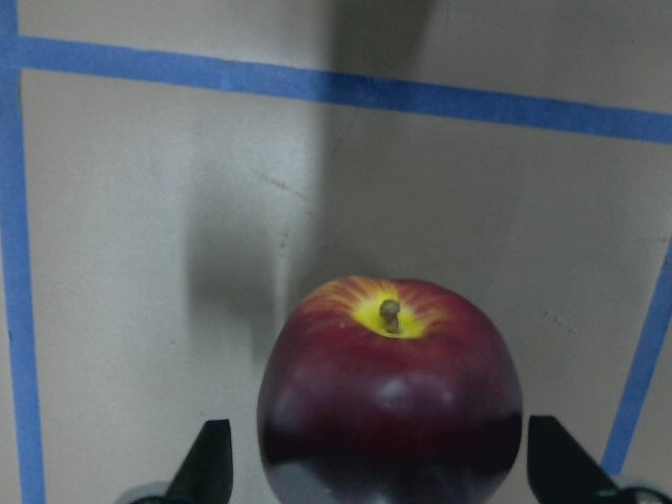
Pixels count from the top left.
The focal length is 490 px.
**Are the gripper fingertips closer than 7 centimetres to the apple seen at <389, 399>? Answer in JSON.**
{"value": true}

